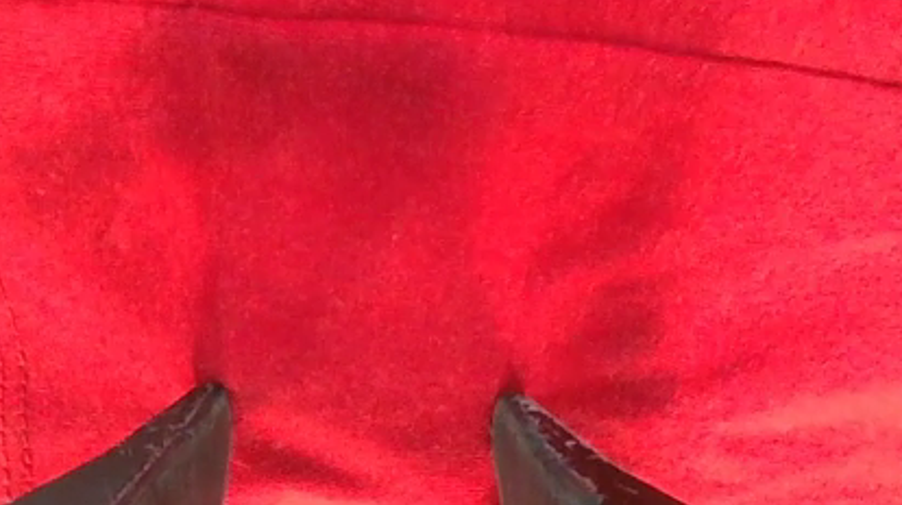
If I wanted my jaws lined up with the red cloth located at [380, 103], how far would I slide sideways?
0.003 metres right
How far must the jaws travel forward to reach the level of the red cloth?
~0.016 metres
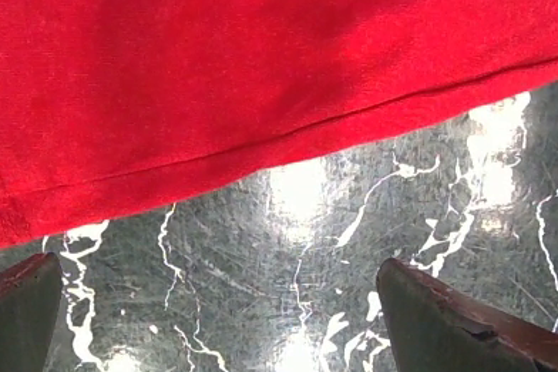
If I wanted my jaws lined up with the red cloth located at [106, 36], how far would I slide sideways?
0.037 metres left
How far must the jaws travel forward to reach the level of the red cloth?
~0.074 metres
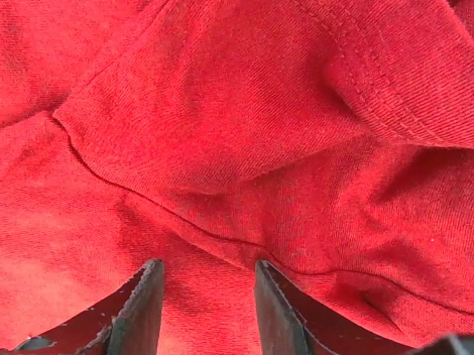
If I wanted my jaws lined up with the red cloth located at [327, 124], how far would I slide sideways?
0.036 metres right
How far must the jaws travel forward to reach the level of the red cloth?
~0.015 metres
